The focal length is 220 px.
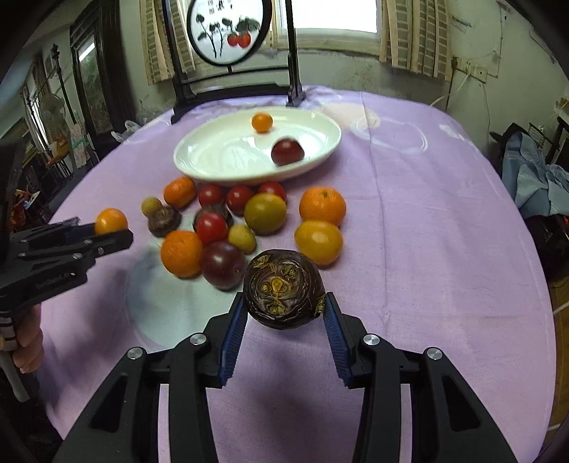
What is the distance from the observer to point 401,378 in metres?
0.06

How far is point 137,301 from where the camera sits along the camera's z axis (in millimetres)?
175

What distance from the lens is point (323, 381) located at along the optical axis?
12.8 centimetres

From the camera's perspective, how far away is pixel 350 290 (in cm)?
17.2

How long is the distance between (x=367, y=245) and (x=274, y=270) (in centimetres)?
12.2

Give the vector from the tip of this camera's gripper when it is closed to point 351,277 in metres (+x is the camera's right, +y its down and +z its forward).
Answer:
(0.055, -0.007, 0.050)

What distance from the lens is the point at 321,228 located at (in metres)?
0.18

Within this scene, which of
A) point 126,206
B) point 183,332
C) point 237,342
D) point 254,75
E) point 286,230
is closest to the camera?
point 237,342

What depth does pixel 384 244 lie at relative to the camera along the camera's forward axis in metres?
0.20

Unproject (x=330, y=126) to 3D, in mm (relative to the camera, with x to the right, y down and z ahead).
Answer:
(72, -185, 310)

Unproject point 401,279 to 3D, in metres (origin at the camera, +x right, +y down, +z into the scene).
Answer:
(0.101, 0.033, 0.171)

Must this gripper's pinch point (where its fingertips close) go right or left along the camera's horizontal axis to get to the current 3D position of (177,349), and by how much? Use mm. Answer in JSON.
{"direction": "left", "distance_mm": 41}

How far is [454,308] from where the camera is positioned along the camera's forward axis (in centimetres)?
14.4

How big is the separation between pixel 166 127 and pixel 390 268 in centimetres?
62.5

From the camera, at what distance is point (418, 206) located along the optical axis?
0.22m

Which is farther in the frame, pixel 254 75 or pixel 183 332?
pixel 254 75

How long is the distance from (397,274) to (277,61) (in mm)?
1168

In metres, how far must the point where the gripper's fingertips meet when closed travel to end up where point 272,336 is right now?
0.04

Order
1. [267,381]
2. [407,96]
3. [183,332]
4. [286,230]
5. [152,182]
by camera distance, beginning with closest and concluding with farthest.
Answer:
[267,381]
[183,332]
[286,230]
[152,182]
[407,96]

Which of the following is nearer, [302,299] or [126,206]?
[302,299]

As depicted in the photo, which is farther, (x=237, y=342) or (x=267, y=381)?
(x=267, y=381)

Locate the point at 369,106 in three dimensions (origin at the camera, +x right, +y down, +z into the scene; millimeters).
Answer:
(196, -317, 414)

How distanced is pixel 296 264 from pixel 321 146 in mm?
248

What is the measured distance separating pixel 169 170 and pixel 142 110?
1493 millimetres

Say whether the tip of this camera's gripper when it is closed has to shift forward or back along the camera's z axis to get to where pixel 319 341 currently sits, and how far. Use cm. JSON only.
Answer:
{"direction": "forward", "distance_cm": 1.9}

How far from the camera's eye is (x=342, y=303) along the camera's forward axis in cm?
16.6

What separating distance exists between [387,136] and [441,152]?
105 millimetres
